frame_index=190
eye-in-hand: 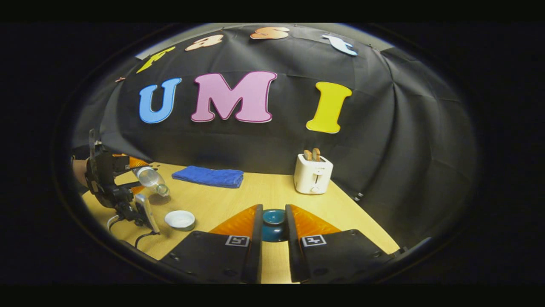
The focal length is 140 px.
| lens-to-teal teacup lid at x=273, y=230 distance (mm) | 110 |
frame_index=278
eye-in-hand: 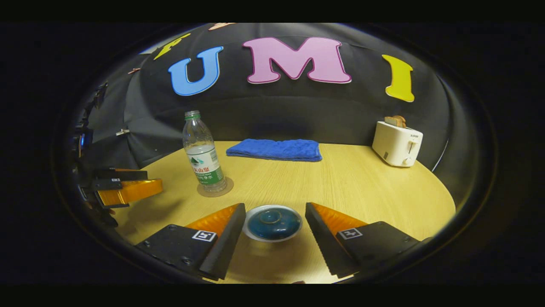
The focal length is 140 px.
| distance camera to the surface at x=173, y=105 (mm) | 550 |
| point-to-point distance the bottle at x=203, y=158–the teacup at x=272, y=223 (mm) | 192 |
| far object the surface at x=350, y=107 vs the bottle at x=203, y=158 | surface at x=350, y=107 |
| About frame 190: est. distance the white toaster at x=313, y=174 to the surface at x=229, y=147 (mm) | 420 |
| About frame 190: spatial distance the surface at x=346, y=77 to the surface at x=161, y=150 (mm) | 1121 |
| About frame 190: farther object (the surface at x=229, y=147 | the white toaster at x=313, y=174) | surface at x=229, y=147 |
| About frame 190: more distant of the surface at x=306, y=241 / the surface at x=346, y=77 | surface at x=346, y=77 |
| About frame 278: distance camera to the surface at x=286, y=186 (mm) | 326 |
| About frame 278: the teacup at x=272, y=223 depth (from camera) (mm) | 152 |
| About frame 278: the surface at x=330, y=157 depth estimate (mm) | 462 |
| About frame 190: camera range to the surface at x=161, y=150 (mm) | 626 |
